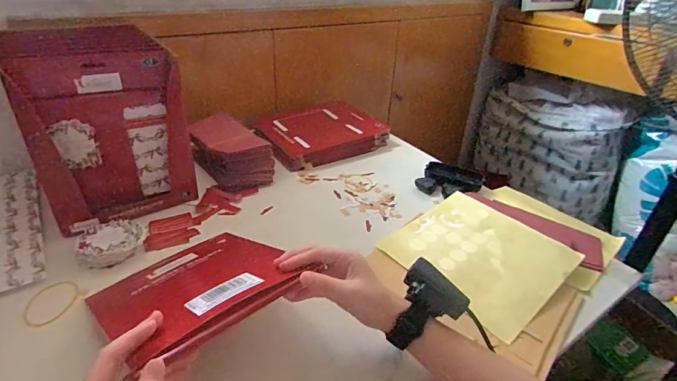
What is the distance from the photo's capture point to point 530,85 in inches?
55.45

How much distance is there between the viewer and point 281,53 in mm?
920

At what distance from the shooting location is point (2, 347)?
414 millimetres

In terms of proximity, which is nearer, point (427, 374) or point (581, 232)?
point (427, 374)

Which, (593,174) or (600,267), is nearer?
(600,267)

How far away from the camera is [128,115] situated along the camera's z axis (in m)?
0.561

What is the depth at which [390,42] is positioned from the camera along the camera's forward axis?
1.093 metres

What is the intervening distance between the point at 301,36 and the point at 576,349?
89.3cm

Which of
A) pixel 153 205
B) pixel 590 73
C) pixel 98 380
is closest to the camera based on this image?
pixel 98 380

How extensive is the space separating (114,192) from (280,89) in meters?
0.486

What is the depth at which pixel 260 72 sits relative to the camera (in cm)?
91.0

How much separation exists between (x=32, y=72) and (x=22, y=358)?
340 mm

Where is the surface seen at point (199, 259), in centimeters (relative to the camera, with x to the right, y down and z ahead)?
(-17.9, 8.8, 49.3)

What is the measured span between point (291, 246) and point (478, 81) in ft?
3.852

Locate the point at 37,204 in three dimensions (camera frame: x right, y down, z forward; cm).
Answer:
(-47.4, 2.1, 60.3)

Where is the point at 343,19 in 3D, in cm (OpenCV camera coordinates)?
(1.3, -43.6, 97.8)

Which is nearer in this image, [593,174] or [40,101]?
[40,101]

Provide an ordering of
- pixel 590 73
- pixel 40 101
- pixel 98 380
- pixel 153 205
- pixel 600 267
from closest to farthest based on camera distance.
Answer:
pixel 98 380 → pixel 40 101 → pixel 600 267 → pixel 153 205 → pixel 590 73

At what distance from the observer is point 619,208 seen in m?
1.340

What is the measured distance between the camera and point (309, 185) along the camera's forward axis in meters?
0.731

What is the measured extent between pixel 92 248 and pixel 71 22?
43.0cm

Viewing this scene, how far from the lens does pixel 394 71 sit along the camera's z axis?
1157mm

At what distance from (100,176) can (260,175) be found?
250 mm
